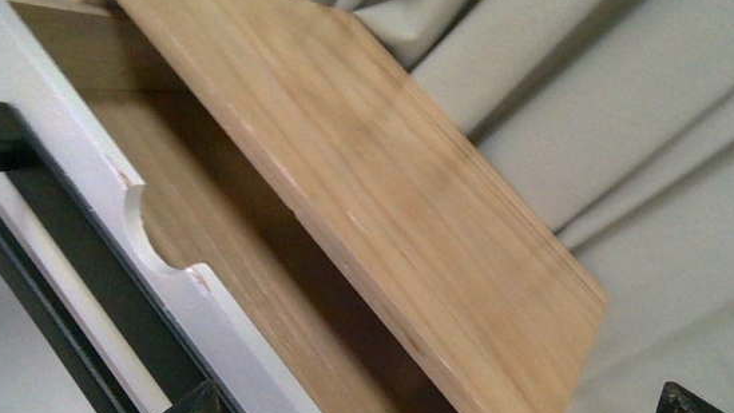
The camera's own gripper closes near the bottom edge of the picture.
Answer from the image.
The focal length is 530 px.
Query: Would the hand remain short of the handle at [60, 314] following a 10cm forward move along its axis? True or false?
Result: False.
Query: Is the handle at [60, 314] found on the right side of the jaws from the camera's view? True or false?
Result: False.
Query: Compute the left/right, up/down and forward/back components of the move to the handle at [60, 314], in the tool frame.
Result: Left: 12.7cm, down: 3.9cm, forward: 8.4cm.
